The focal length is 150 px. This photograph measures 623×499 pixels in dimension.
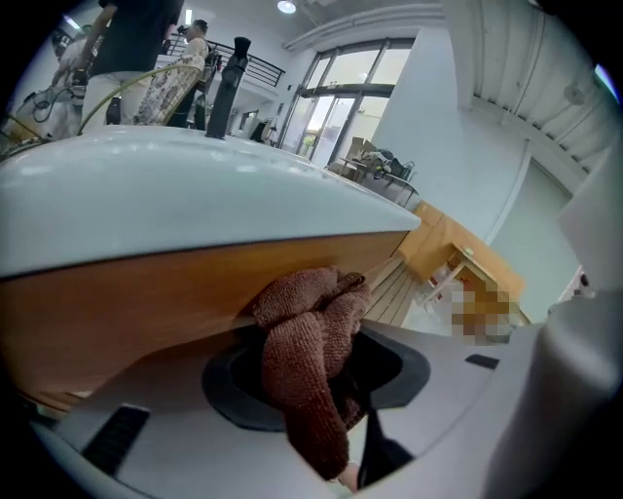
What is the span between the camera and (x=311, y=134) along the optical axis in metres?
3.199

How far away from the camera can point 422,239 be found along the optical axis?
1.814 meters

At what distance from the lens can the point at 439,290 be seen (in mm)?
1244

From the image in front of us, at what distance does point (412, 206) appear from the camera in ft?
6.096

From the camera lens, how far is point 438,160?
151.3 centimetres

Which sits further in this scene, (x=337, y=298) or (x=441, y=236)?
(x=441, y=236)

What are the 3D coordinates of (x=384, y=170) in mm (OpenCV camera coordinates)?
(817, -913, 1492)

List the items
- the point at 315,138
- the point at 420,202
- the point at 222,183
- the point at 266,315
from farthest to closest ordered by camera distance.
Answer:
the point at 315,138 > the point at 420,202 > the point at 266,315 > the point at 222,183

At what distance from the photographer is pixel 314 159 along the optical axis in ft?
10.849

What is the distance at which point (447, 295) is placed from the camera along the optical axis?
1191mm

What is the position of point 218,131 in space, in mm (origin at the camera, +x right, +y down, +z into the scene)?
(-186, -231, 213)

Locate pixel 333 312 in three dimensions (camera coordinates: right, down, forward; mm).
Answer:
(11, 34, 75)

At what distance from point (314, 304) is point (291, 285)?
0.76 inches

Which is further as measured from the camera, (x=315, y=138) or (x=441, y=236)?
(x=315, y=138)

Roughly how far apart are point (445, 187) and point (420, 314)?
67.34 inches

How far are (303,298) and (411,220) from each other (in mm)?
179

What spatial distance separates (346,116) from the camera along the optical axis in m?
2.555

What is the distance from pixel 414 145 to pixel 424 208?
98.6 centimetres

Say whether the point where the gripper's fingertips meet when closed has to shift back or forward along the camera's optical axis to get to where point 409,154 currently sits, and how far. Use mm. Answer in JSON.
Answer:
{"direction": "forward", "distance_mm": 1664}

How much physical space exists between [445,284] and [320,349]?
71.32 inches

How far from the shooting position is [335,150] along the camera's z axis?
290.4cm

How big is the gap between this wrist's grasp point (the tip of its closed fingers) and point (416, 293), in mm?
1799

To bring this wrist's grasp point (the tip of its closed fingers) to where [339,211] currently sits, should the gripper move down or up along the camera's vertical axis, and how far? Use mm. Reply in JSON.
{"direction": "up", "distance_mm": 70}

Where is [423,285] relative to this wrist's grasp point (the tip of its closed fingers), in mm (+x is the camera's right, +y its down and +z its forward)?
(1457, 429, 1548)

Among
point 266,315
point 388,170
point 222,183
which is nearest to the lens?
point 222,183

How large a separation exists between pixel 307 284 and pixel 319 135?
405.1cm

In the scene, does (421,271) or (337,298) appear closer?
(337,298)
